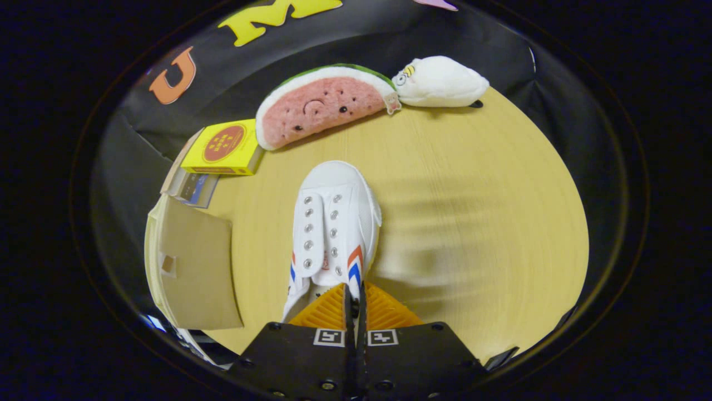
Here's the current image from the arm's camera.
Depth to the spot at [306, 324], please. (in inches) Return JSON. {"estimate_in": 2.9}
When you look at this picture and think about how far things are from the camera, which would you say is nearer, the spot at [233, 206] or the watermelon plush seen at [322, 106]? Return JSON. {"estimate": "watermelon plush seen at [322, 106]"}
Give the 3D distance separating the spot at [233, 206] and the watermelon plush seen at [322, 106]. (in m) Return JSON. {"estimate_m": 0.299}
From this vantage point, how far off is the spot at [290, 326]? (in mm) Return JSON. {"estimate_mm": 64}
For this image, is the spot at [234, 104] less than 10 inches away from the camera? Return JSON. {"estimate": false}
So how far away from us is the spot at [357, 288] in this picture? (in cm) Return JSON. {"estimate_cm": 12.1}
